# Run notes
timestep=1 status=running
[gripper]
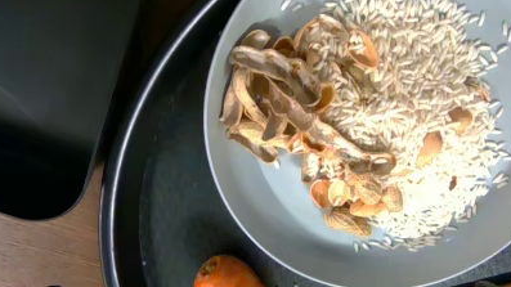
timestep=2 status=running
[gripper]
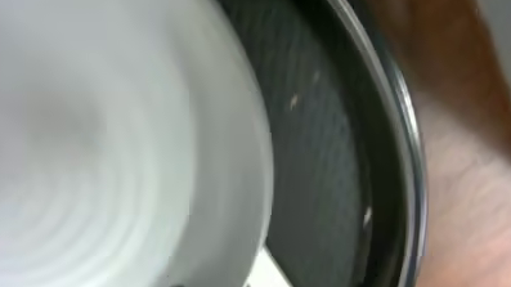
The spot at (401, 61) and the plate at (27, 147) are 13.9 cm apart.
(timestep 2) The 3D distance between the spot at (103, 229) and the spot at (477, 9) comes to 16.5 cm.
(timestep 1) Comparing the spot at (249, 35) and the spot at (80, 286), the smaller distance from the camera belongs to the spot at (249, 35).
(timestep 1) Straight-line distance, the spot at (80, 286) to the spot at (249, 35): 17.3 cm.
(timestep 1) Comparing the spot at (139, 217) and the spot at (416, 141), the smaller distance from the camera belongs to the spot at (416, 141).
